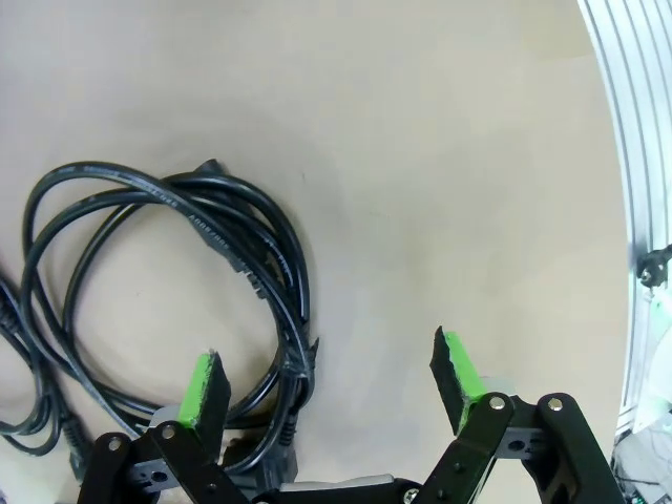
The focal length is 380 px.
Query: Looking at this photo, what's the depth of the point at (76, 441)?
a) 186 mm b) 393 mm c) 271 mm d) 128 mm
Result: a) 186 mm
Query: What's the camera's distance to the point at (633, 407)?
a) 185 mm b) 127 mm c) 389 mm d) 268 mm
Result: c) 389 mm
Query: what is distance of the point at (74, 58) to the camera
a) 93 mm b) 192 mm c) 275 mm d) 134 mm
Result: d) 134 mm
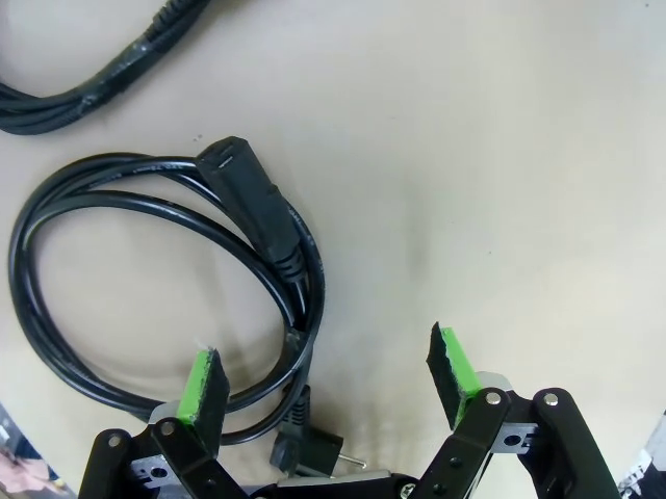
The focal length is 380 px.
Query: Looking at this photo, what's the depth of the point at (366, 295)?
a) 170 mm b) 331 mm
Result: a) 170 mm
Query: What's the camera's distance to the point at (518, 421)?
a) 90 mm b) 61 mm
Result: a) 90 mm
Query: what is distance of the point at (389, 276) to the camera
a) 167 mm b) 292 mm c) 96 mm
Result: a) 167 mm
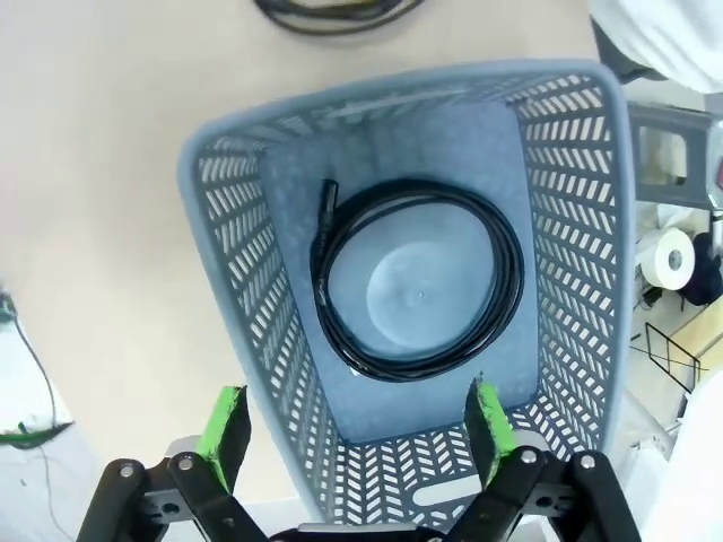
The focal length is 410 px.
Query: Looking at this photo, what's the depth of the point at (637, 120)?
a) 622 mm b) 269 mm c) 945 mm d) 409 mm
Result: c) 945 mm
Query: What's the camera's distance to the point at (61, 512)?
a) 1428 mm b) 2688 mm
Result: a) 1428 mm
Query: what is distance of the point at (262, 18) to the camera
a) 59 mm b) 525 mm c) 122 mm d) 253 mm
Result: d) 253 mm
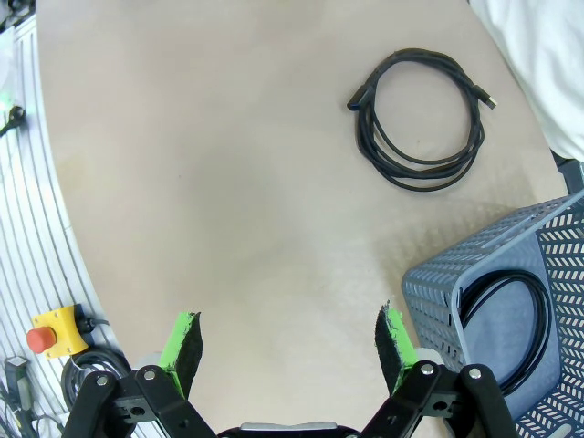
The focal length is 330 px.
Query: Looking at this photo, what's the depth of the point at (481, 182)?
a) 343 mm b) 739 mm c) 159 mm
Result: a) 343 mm
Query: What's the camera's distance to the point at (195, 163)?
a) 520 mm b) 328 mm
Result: b) 328 mm
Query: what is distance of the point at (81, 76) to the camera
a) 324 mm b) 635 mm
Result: a) 324 mm
